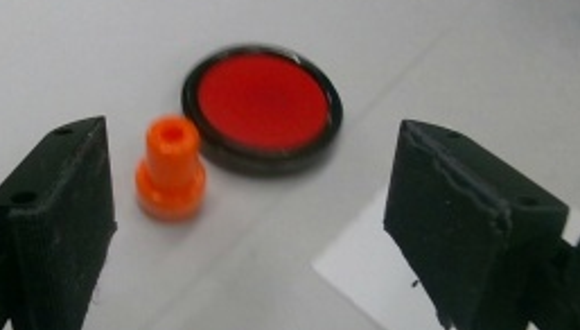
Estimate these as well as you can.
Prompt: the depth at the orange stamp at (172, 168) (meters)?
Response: 0.162 meters

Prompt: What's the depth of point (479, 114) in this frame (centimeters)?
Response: 25.2 centimeters

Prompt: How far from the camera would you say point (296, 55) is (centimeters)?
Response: 23.1 centimeters

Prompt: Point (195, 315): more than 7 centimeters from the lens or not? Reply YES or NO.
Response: YES

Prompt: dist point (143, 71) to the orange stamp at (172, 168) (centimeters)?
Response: 8.0 centimeters

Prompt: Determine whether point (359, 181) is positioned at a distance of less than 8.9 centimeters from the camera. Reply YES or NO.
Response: NO

